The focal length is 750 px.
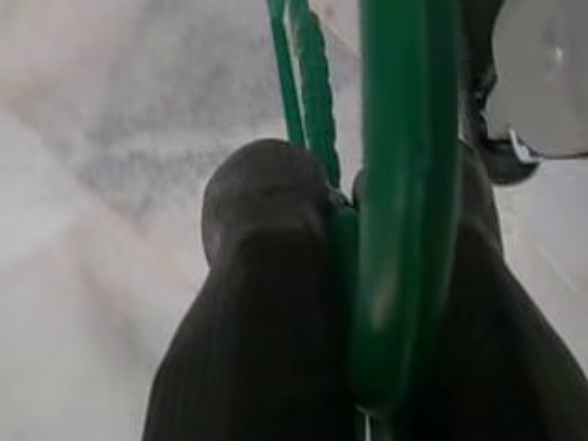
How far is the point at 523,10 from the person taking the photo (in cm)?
30.9

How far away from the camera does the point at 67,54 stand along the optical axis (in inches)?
24.13

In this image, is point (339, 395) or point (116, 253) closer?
point (339, 395)

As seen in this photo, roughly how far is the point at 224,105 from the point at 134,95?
76 mm

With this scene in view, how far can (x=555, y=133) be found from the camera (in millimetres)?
316

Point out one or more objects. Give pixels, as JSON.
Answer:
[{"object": "green hanger", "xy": [400, 56]}]

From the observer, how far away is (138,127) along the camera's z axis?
0.630m

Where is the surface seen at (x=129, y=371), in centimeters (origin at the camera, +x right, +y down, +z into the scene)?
(-15.3, 13.9, 71.0)

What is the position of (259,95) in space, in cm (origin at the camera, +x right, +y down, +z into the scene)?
(-2.8, -10.2, 61.0)

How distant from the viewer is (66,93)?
625mm

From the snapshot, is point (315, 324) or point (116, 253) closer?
point (315, 324)

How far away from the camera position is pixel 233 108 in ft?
2.021

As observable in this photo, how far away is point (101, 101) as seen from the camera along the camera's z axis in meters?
0.625

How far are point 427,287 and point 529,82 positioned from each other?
0.926 ft

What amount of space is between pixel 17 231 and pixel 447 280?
2.185 ft

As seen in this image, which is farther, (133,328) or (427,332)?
(133,328)

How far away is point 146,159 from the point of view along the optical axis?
25.16 inches
